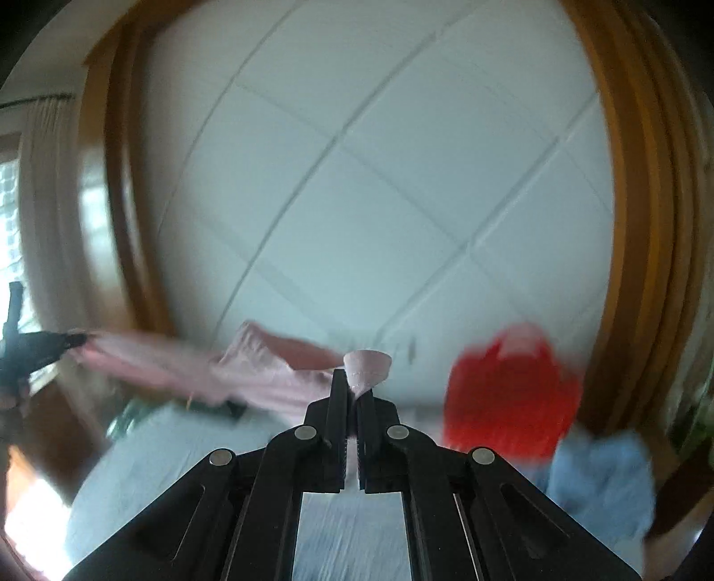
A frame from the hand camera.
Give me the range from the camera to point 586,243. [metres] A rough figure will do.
~0.36 m

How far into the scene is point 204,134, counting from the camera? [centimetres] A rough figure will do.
~45 cm

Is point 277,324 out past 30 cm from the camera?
yes

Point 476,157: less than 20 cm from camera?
no

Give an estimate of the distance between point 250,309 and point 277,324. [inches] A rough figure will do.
~3 in

